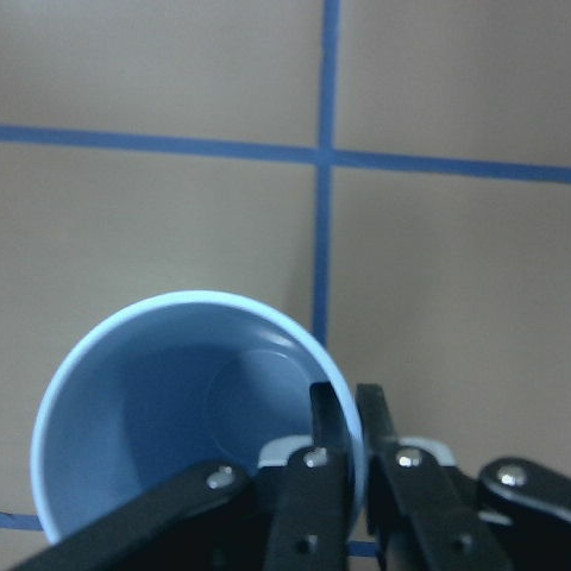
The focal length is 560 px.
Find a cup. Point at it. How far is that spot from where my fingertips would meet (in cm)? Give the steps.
Where the fingertips would meet: at (348, 418), depth ≈ 15.9 cm
Cup: at (188, 377), depth ≈ 22.9 cm
Forward = object depth - fingertip depth = 22.9 - 15.9 = 7.0 cm
Right of the fingertips ≈ -6.1 cm
Down from the fingertips ≈ 0.0 cm
Straight-line distance = sqrt(forward^2 + right^2 + down^2) = sqrt(7.0^2 + (-6.1)^2 + 0.0^2) = 9.3 cm
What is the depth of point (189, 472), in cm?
10.9
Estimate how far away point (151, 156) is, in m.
0.32
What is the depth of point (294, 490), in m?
0.10
